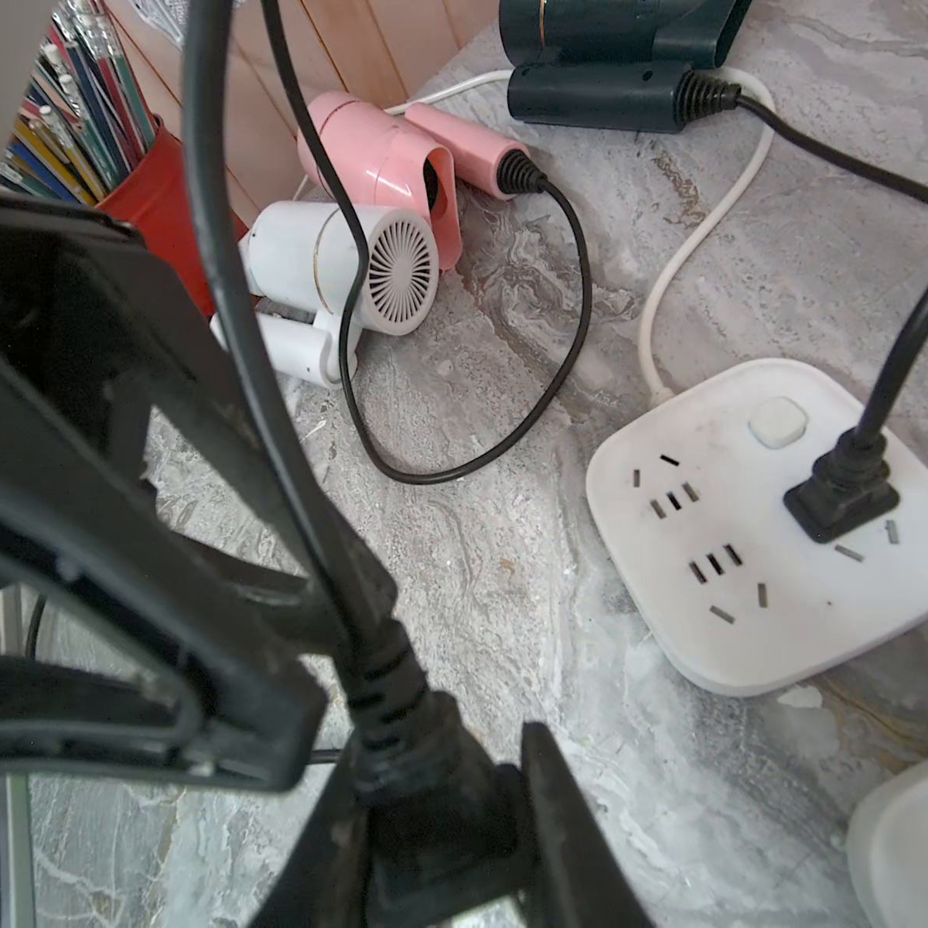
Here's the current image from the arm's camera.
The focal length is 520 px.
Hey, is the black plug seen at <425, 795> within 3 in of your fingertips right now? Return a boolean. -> true
